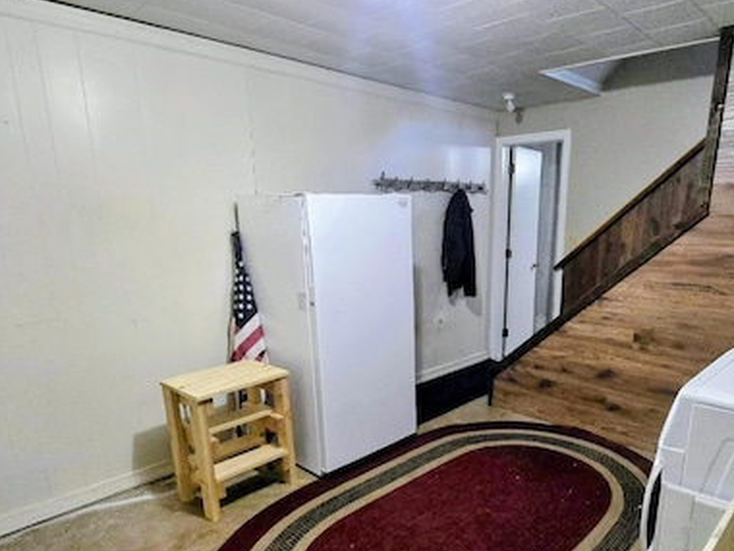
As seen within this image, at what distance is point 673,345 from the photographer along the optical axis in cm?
262

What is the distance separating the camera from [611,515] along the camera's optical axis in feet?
7.05

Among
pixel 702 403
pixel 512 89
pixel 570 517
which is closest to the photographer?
pixel 702 403

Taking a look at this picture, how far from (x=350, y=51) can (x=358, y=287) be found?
1341mm

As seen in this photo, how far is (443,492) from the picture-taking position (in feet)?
8.13

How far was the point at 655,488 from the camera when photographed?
1145 millimetres

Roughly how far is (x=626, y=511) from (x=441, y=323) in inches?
94.5

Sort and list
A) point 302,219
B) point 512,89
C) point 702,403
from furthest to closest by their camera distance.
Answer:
point 512,89 > point 302,219 > point 702,403

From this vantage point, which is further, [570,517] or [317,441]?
[317,441]

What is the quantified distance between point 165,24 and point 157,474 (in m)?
2.31

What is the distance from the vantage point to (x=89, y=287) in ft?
8.72

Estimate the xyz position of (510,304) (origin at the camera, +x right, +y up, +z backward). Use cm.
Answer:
(145, -31, -475)

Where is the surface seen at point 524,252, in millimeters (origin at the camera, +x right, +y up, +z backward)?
(1550, 199, -4699)

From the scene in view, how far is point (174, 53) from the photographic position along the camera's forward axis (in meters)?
2.87

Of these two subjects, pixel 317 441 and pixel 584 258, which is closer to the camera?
pixel 317 441

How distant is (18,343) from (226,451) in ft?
3.40

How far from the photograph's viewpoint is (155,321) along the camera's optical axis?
2846 mm

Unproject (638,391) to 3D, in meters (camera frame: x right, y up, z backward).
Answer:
(1.68, -0.72, -2.78)

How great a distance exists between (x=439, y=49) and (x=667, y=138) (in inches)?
70.0

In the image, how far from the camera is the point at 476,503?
2349 mm

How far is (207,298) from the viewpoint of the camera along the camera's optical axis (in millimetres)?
3016

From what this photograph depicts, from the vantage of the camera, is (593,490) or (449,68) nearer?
(593,490)

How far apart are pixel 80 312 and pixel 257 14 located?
64.4 inches
